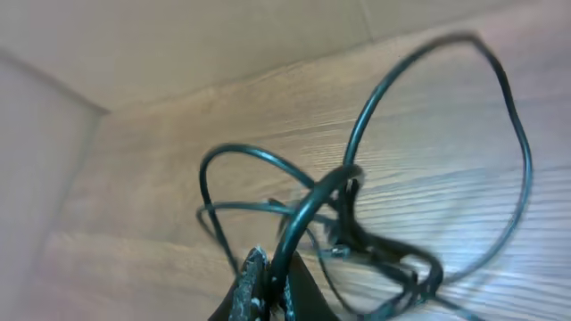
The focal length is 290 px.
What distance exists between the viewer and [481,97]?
39.2 cm

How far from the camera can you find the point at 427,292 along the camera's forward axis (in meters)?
0.332

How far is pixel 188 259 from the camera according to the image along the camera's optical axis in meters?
0.523

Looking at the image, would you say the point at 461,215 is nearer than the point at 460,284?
No

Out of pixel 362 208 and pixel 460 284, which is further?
pixel 362 208

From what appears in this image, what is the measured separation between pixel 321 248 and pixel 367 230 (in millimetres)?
70

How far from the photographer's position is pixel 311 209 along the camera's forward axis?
0.289 ft

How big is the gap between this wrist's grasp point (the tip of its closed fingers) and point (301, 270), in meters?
0.019

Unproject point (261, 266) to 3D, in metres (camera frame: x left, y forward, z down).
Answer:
(0.006, 0.079, 0.029)

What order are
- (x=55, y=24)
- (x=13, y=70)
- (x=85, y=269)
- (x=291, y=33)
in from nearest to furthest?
(x=291, y=33), (x=55, y=24), (x=85, y=269), (x=13, y=70)

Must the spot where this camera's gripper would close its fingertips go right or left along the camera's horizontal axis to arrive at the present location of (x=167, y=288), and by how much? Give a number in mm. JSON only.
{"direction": "left", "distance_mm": 209}

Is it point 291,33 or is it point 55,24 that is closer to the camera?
point 291,33

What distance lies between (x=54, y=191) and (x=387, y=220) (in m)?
0.917

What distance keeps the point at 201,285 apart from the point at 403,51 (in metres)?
0.521

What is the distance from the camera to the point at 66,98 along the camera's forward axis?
865 millimetres

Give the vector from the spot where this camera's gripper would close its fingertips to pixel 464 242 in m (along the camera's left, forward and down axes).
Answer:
(-0.212, 0.240, 0.063)

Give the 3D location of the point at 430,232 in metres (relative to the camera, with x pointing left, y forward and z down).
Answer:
(-0.182, 0.356, 0.091)

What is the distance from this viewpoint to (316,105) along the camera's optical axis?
526 mm

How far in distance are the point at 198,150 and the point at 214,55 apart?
20.6 cm

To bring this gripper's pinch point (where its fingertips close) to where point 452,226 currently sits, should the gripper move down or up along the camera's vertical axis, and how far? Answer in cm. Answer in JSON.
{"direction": "down", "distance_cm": 4.7}

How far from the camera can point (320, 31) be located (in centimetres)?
52.1

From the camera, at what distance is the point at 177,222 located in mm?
574

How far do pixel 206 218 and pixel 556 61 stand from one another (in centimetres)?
57.3

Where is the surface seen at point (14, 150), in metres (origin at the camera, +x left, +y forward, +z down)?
(0.708, 0.756, -0.023)

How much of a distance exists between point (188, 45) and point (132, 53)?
0.150m

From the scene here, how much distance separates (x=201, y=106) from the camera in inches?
27.48

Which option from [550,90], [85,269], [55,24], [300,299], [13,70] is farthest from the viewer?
[13,70]
